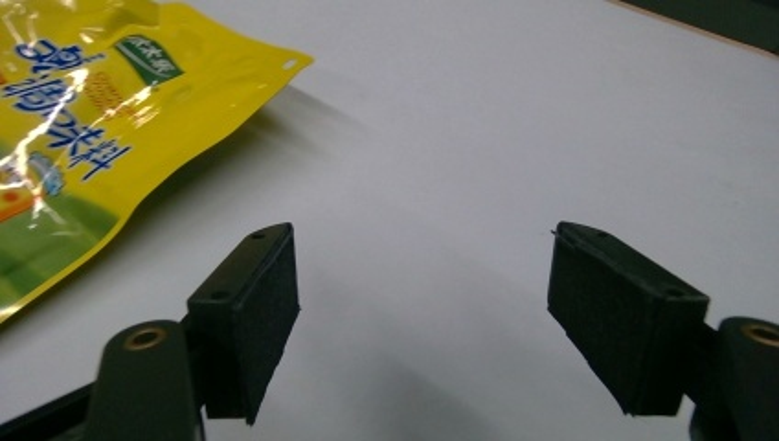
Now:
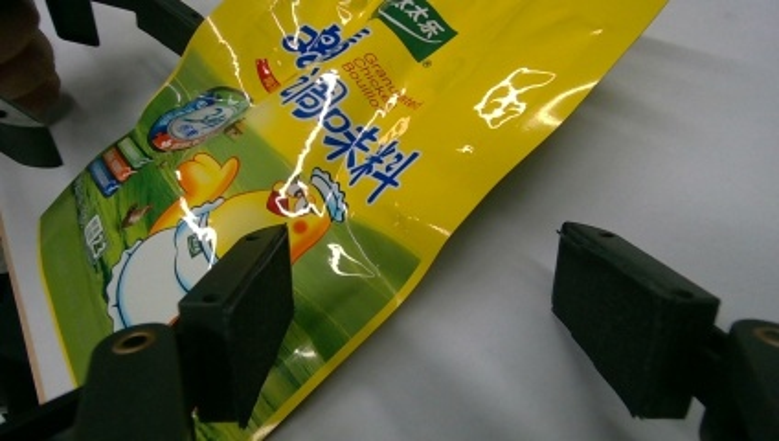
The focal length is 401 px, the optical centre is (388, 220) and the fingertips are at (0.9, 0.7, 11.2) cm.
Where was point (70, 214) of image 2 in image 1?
out of view
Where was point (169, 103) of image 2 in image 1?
out of view
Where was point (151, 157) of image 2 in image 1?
out of view
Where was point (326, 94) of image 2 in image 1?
[53, 96]
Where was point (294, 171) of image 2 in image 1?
[12, 153]
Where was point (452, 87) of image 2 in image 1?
[171, 108]
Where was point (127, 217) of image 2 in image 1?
out of view
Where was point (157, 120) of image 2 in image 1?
out of view
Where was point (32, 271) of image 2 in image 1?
out of view
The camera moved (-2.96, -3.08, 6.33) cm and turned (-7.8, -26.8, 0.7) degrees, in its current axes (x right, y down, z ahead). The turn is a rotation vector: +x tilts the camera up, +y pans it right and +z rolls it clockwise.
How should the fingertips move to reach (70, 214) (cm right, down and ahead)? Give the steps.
In image 1: out of view, so can't triangulate
Depth by eye ≈ 14.6 cm
Right of the camera = (x - centre x) × depth / focal length = (70 - 388) × 14.6 / 401 = -11.6 cm
Down from the camera = (y - centre y) × depth / focal length = (214 - 220) × 14.6 / 401 = -0.2 cm
Offset = (right, down, depth) - fingertips = (-11.6, -0.2, 14.6) - (0.9, 0.7, 11.2) = (-12.5, -0.9, 3.4) cm
Between the fingers? no
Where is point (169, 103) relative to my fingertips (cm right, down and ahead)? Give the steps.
In image 1: out of view, so can't triangulate
Depth by eye ≈ 16.3 cm
Right of the camera = (x - centre x) × depth / focal length = (169 - 388) × 16.3 / 401 = -8.9 cm
Down from the camera = (y - centre y) × depth / focal length = (103 - 220) × 16.3 / 401 = -4.8 cm
Offset = (right, down, depth) - fingertips = (-8.9, -4.8, 16.3) - (0.9, 0.7, 11.2) = (-9.8, -5.5, 5.1) cm
Between the fingers? no
